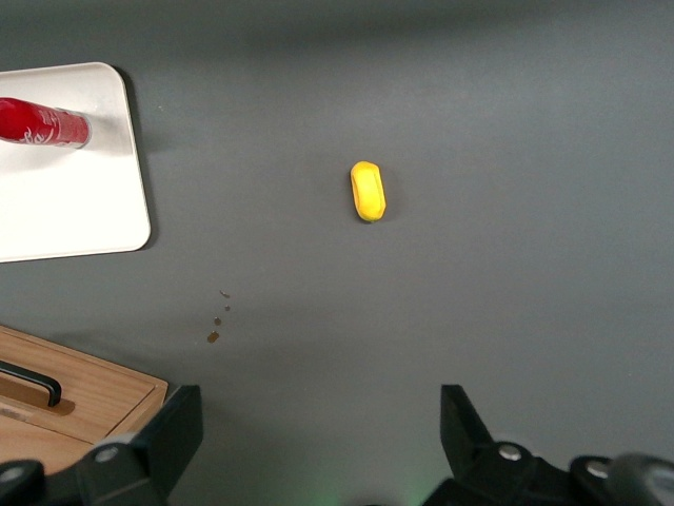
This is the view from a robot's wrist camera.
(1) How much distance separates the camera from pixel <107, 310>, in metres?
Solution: 0.633 metres.
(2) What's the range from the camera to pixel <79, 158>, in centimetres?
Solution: 58.9 centimetres.
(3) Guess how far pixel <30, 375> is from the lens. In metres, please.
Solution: 0.517 metres.
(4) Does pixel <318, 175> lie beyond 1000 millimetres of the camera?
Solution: No.
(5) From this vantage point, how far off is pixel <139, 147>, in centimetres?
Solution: 58.5 centimetres.
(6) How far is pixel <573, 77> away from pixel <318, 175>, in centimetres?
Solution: 37.8 centimetres.
